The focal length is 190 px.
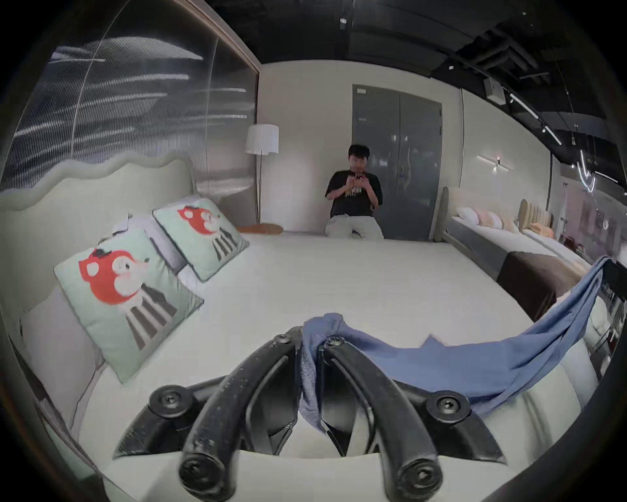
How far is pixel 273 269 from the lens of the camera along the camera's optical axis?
2.732 feet

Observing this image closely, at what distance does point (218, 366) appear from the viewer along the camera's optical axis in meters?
0.369

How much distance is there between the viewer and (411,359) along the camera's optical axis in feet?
1.234

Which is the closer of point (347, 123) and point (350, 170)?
point (350, 170)

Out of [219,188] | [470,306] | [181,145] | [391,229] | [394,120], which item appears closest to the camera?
[470,306]

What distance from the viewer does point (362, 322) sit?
543 millimetres

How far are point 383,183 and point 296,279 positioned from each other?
2339 mm

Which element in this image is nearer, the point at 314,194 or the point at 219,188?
the point at 219,188

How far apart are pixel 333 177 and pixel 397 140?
1454 mm

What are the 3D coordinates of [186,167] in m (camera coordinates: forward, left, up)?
(1.040, 0.913, 0.597)

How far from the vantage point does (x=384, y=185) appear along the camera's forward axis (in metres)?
2.513

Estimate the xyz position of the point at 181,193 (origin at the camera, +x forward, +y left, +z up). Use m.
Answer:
(1.020, 0.901, 0.387)

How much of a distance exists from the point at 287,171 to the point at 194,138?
1.500 meters

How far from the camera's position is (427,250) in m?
1.061

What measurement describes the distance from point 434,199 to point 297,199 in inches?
85.60

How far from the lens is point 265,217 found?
2.740 metres

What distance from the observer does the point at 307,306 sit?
0.610 m

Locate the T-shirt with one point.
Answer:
(458, 367)
